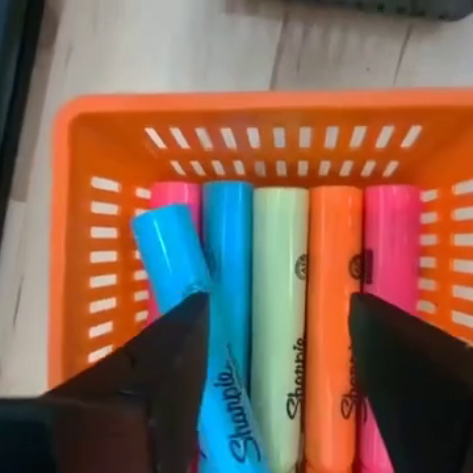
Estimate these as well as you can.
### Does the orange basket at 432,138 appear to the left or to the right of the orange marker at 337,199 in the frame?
right

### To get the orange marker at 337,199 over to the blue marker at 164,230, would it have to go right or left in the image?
left

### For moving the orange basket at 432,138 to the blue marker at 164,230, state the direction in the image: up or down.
down

